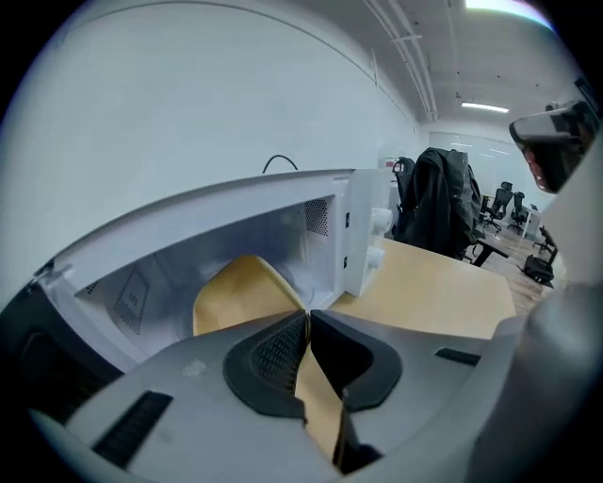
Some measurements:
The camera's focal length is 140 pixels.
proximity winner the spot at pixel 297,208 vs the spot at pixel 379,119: The spot at pixel 297,208
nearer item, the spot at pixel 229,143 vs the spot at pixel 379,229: The spot at pixel 379,229
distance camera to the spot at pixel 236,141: 499 mm
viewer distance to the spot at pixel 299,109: 633 mm
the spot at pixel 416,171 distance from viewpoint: 534 mm
